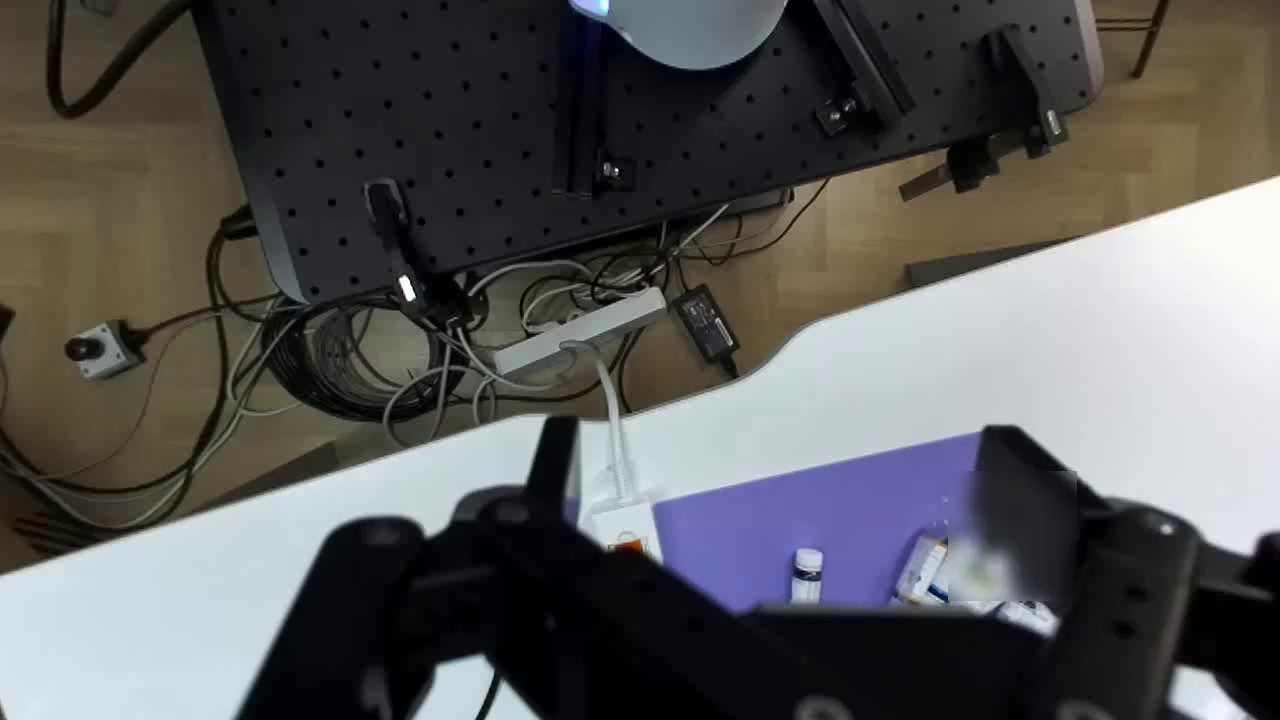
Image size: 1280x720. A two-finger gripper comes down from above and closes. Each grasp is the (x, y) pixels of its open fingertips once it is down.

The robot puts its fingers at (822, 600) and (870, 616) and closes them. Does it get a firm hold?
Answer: No

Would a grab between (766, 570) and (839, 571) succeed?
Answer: Yes

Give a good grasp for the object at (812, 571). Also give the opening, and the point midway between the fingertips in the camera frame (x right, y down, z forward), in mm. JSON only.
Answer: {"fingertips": [[779, 567], [826, 573]], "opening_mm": 42, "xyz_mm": [138, 178, 632]}

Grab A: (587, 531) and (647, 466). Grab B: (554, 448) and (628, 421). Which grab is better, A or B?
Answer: A

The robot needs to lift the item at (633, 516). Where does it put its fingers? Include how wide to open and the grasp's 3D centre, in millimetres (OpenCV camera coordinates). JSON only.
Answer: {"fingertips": [[599, 473], [661, 487]], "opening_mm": 54, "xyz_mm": [-11, 98, 612]}

